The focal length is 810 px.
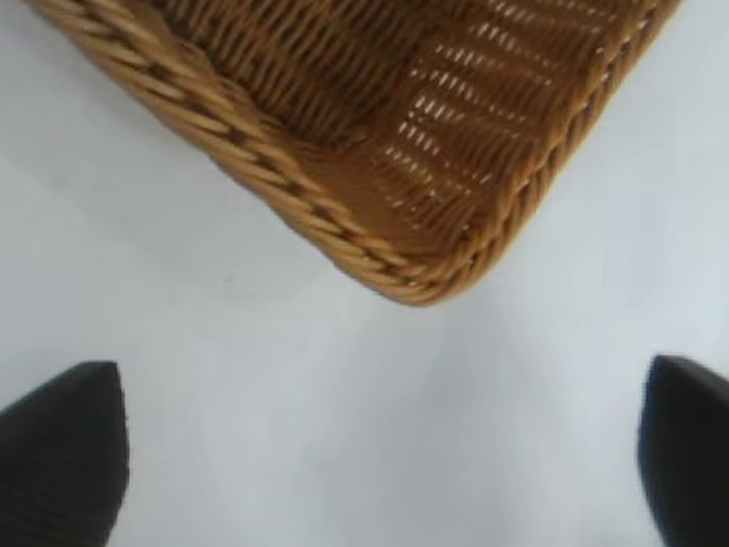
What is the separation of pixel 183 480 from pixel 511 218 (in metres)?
0.182

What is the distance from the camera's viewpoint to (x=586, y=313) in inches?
17.50

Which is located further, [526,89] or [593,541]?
[593,541]

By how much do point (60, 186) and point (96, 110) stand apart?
30mm

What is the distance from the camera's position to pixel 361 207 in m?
0.274

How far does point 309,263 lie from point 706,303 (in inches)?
11.03

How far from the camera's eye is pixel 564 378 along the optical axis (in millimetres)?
451

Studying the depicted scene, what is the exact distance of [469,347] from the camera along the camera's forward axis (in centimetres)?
40.8

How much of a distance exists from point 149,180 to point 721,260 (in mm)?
355

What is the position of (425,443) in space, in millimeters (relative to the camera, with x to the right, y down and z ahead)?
(31, 86, 412)

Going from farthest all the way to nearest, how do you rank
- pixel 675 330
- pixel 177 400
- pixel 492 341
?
pixel 675 330 > pixel 492 341 > pixel 177 400

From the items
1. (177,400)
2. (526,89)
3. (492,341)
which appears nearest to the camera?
(526,89)

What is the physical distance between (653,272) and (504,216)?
0.233m

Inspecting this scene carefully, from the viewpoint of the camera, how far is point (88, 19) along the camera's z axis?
0.626 ft

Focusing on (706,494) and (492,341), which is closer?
(706,494)

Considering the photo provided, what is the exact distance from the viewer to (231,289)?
1.096 feet

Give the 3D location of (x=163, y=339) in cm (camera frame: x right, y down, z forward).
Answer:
(-8.0, 2.6, 32.5)

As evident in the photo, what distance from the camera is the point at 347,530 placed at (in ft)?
1.321

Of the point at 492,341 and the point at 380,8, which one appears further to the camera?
the point at 492,341

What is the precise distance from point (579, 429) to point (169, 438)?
9.65 inches

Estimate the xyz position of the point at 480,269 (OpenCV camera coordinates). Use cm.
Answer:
(3.8, -0.1, 26.5)

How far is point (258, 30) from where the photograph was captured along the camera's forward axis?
296mm

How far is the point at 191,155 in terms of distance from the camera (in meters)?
0.310
